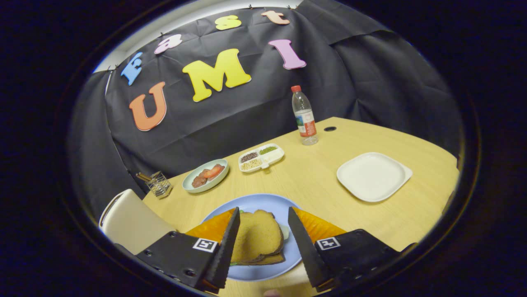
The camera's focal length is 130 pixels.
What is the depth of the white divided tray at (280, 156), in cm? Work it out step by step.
Actual size: about 17.1 cm
Edges: (239, 167), (282, 149)
Size in the image = sqrt((282 - 239)^2 + (167 - 149)^2) = 47 px
Distance from the camera = focal length * actual size / size in the image = 130 * 17.1 / 47 = 47.3 cm
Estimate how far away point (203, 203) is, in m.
0.32
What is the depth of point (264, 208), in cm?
23.3
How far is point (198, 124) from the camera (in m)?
0.67
